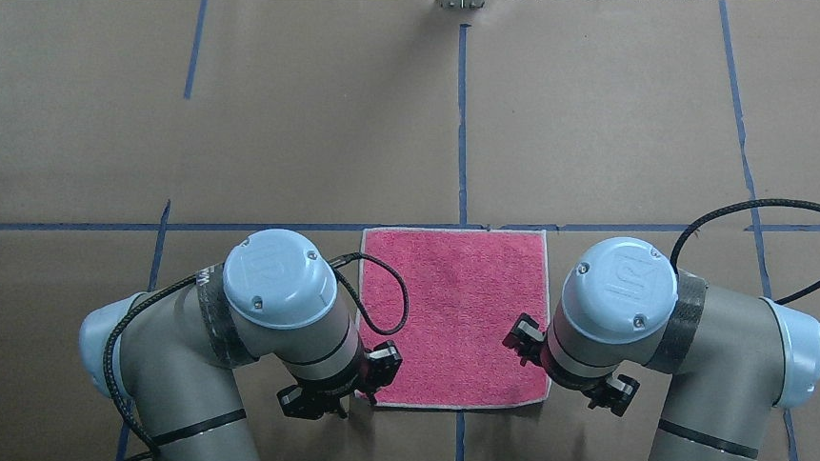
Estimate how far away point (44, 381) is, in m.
0.818
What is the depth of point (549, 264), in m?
0.880
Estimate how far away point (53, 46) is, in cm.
99.6
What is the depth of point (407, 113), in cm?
96.2
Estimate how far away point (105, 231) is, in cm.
89.2
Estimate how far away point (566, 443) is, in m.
0.795
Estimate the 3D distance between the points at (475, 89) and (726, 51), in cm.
38.4
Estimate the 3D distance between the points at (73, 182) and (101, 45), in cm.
23.3
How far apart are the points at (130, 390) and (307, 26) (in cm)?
70.9
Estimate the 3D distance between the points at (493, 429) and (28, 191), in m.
0.709
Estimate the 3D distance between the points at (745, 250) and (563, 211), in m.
0.247
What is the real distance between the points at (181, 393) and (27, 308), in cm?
49.9
